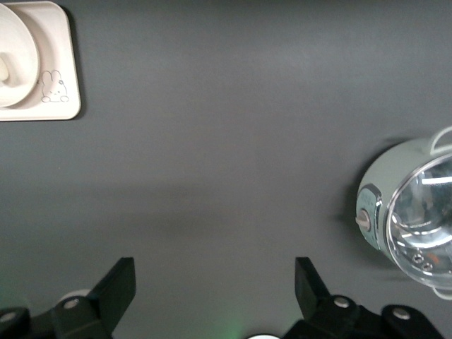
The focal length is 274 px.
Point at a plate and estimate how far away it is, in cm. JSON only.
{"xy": [17, 49], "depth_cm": 55.1}
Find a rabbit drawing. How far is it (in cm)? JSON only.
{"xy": [53, 85], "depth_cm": 56.2}
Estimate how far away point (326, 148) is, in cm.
55.6
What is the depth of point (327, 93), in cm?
53.1
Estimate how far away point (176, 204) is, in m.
0.61
